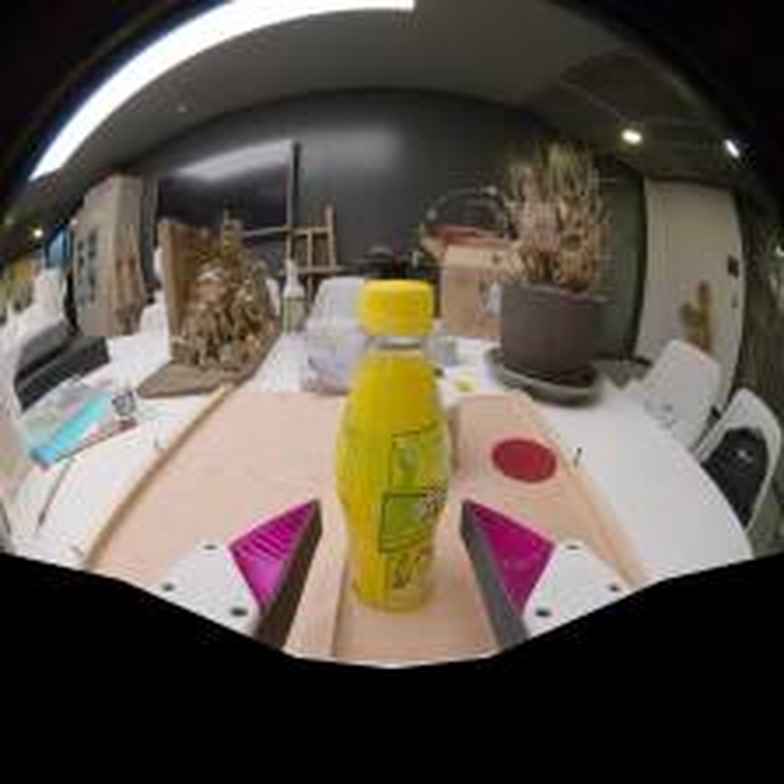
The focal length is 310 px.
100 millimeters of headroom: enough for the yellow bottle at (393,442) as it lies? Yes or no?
No.

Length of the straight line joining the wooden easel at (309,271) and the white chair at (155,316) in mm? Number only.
1257

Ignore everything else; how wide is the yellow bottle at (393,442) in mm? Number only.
53

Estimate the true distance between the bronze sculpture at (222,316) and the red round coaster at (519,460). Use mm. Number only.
630

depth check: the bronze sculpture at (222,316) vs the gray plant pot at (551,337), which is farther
bronze sculpture

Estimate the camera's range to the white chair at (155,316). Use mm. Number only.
1453

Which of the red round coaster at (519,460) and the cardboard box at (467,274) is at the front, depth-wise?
red round coaster

